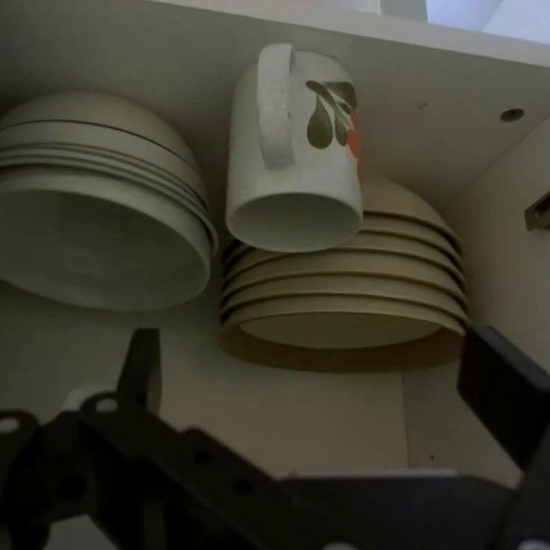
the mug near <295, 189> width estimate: 7.5 cm
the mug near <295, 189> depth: 30.5 cm
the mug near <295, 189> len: 12.4 cm
